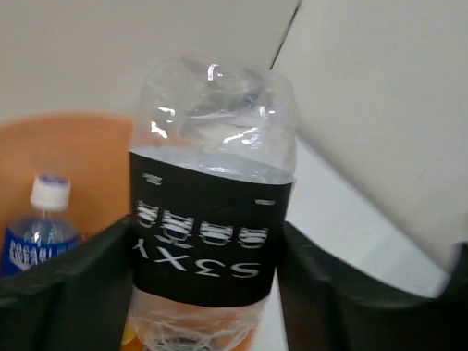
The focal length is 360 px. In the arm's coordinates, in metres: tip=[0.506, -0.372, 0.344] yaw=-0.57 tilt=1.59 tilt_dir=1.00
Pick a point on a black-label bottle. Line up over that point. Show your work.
Black-label bottle: at (207, 248)
Going straight down, the gripper lands at: (206, 227)
Offset right in the picture: about -0.005 m
Offset up in the picture: about -0.024 m
Picture right, in the arm's axes = (cos(yaw), sin(yaw)) = (cos(-0.57), sin(-0.57)) = (0.842, -0.540)
Picture up, in the arm's axes = (-sin(yaw), cos(yaw)) = (0.540, 0.842)
Move = offset right * picture right + offset up * picture up = -0.005 * (0.842, -0.540) + (-0.024) * (0.540, 0.842) = (-0.017, -0.018) m
New position = tip + move = (0.506, -0.372) + (-0.017, -0.018) = (0.489, -0.390) m
Distance to move = sqrt((-0.017)^2 + (-0.018)^2) = 0.025 m
Lined up before moving (within 0.02 m)? 0.025 >= 0.02, so no
